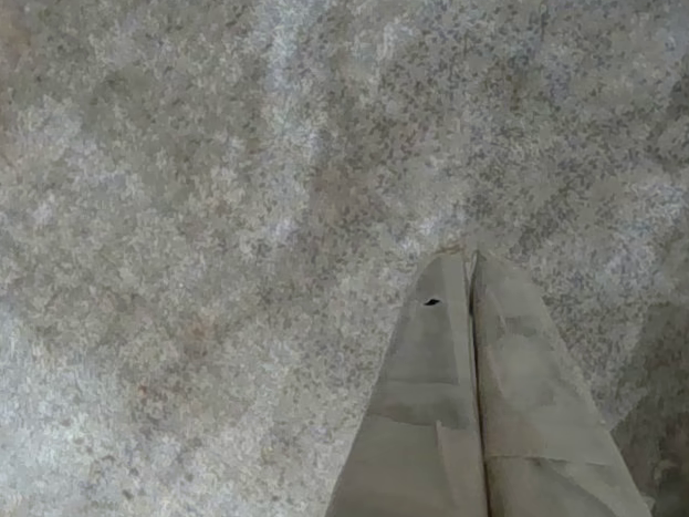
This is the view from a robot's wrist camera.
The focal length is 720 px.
Distance between the surface at x=212, y=182 and the surface at x=51, y=266 please
Give it in centimeters. 13.4 cm
What's the camera's distance to the surface at x=285, y=492, in centimeters? 53.8 cm
Can you tell how far the surface at x=51, y=266 is from the camera, in centimeters? 52.6 cm
What is the distance between the camera and the surface at x=359, y=289, in centimeters? 50.3 cm
Along the viewing direction, how far away is the surface at x=144, y=510, in centimeters? 55.5 cm
Distance of the surface at x=333, y=327 from the lens, in centimeters? 51.0 cm
Camera-to-surface at x=65, y=202 range, in centimeters? 51.6 cm
